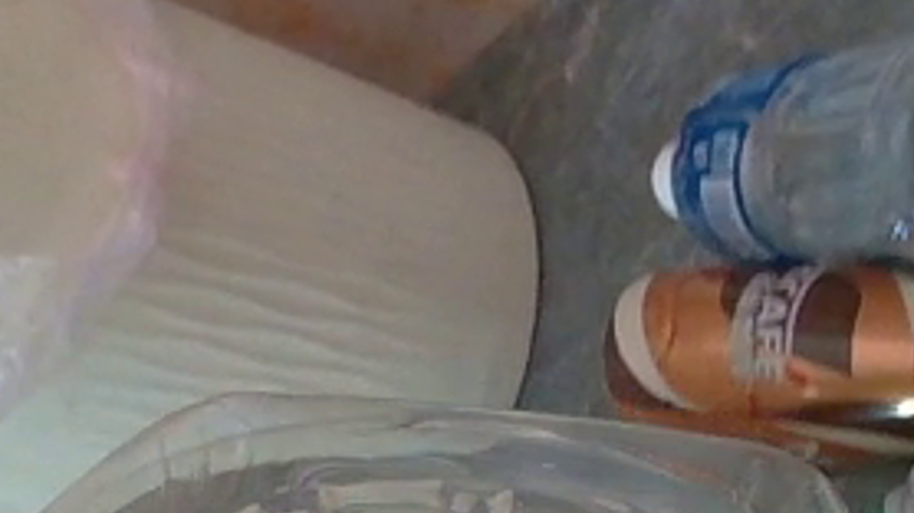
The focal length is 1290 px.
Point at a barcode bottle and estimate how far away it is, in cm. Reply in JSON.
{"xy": [886, 149], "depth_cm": 32.7}
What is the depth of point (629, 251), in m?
0.520
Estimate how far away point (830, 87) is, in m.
0.353
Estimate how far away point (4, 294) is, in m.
0.430
